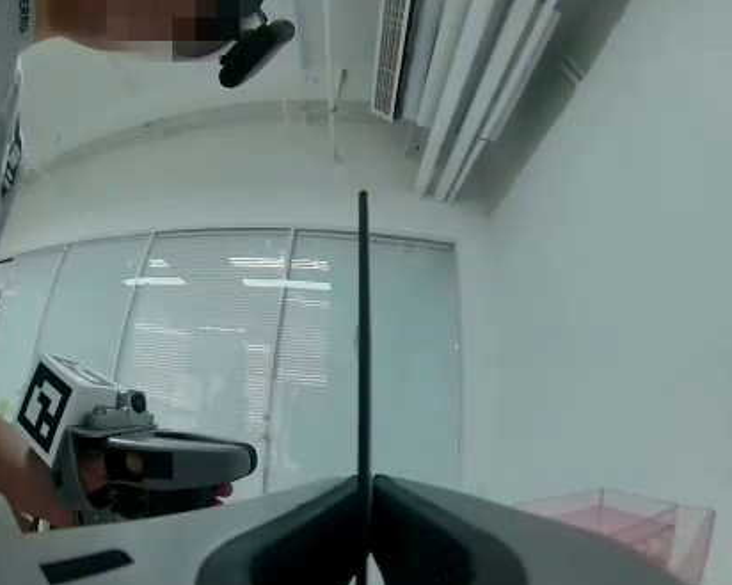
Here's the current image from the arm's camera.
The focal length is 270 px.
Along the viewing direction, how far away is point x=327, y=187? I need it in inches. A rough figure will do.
Somewhere near 75 in.
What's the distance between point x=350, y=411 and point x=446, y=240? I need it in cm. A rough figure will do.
About 123 cm apart.
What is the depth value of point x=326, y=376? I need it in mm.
It's roughly 1378 mm from the lens.
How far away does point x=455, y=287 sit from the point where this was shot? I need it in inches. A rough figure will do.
Around 65 in.
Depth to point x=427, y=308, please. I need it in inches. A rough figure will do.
It's 62 in away.
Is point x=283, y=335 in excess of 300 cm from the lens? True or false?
False.
